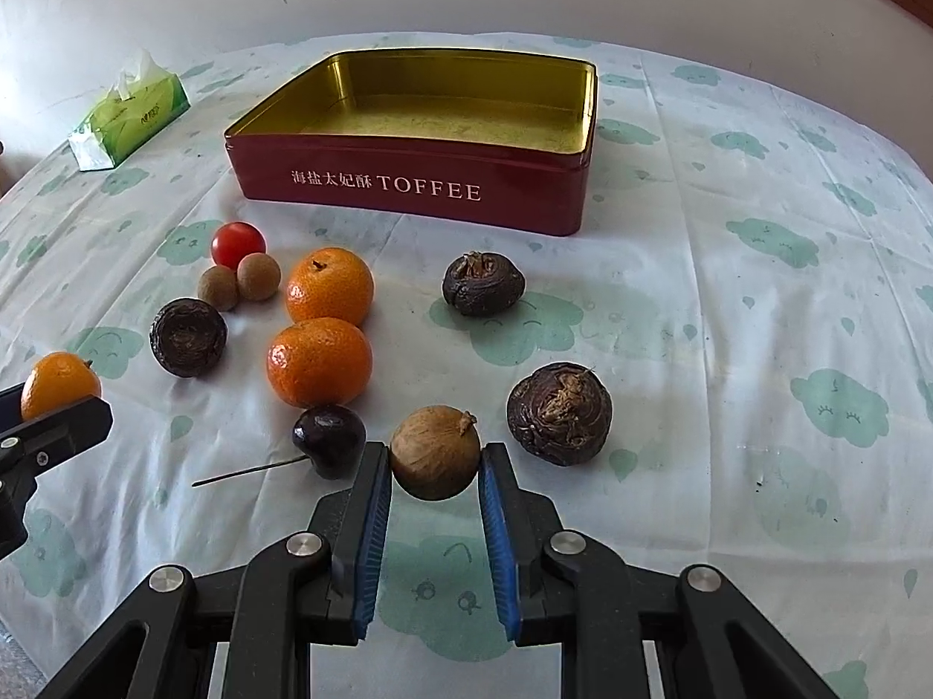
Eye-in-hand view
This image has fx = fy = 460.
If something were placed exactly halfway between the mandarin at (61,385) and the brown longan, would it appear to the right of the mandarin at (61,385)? Yes.
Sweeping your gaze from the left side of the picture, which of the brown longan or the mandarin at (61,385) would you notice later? The brown longan.
